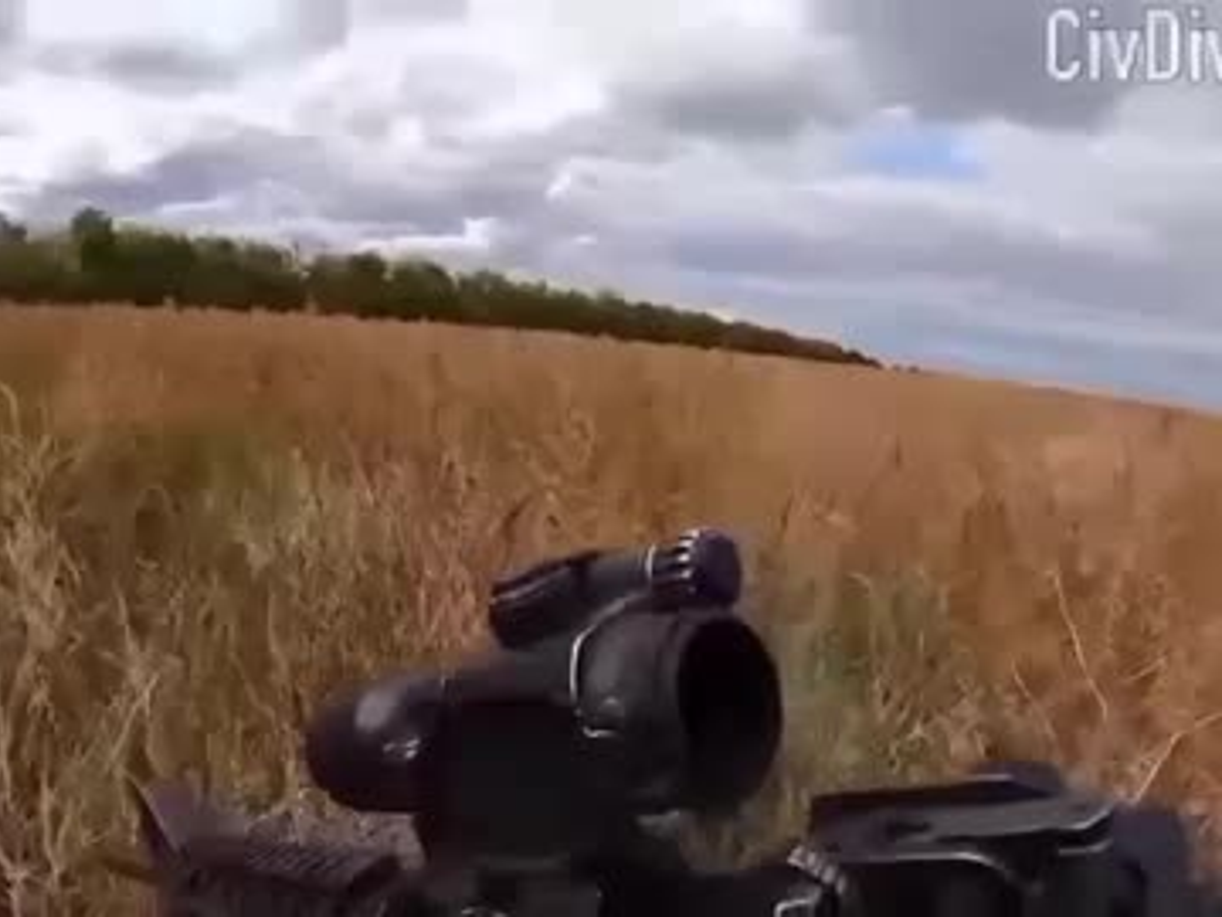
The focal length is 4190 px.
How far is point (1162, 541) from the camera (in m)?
1.254
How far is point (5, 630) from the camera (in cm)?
117.1
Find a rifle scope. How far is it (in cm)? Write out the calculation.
Position in the image: (571, 708)
Edges: (330, 793), (762, 643)
Size in the image = √((762 - 330)² + (793 - 643)²) = 457 px
Physical size ≈ 10.5 cm
Depth = focal length · physical size / size in the image = 4190 · 10.5 / 457 = 96.3 cm
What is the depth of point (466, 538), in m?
1.202
